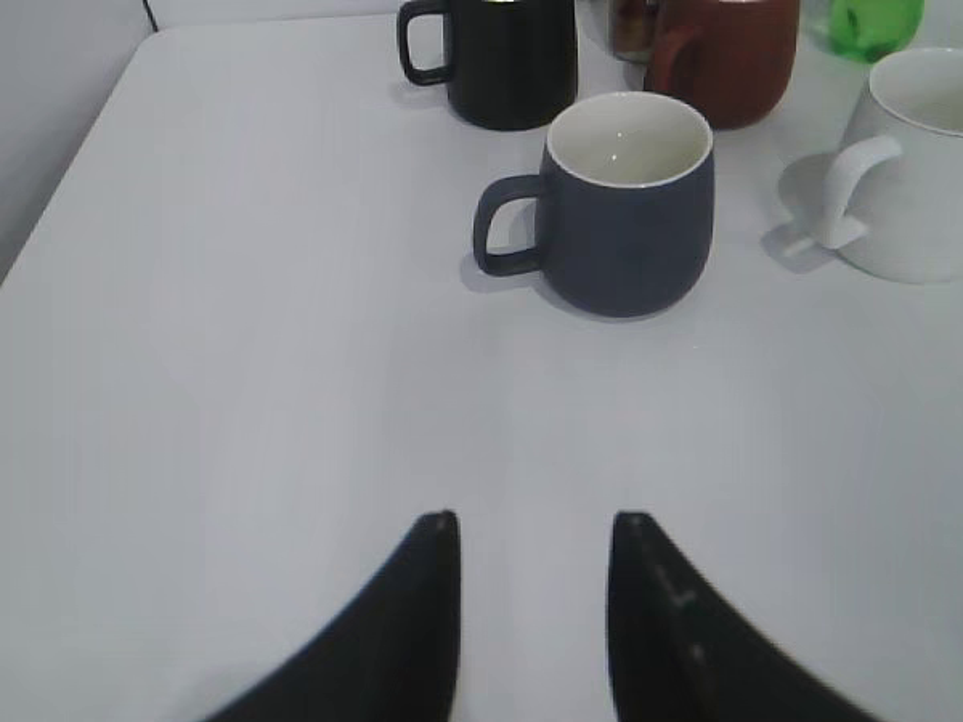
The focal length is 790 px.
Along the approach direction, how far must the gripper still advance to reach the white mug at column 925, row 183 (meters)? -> 0.276 m.
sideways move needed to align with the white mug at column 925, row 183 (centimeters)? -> Right by 18.6 cm.
